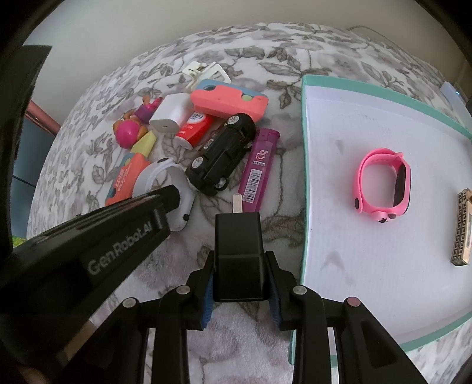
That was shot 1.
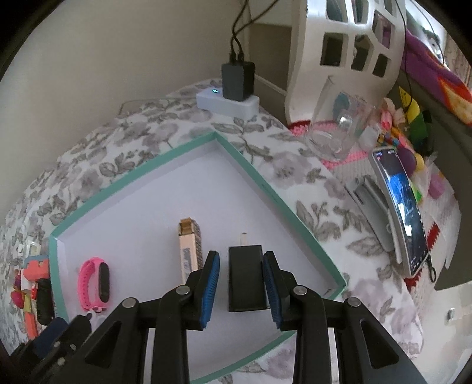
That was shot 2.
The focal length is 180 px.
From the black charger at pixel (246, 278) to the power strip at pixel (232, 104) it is 10.5 inches.
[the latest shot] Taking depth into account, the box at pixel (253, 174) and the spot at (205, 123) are 6.1 inches apart.
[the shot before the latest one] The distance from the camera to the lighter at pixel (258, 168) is 5.4 inches.
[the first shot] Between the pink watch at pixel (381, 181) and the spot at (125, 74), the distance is 22.8 inches.
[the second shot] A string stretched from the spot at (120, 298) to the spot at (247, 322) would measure 5.3 inches.
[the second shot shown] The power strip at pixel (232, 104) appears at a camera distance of 10.6 inches.
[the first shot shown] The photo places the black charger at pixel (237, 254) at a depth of 3.8 inches.
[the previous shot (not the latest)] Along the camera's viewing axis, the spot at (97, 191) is 7.8 inches out.
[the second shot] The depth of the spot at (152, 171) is 8.3 inches.
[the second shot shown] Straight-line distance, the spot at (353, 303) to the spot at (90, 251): 10.5 inches.
